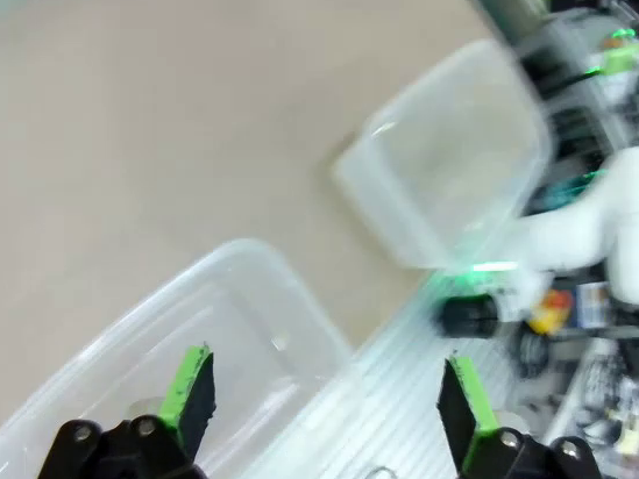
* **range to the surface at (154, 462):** 0.085 metres
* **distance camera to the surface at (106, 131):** 0.396 metres
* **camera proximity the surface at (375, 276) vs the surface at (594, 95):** the surface at (375, 276)
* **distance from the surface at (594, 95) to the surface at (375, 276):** 1.571 metres
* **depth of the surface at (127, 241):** 0.394 metres
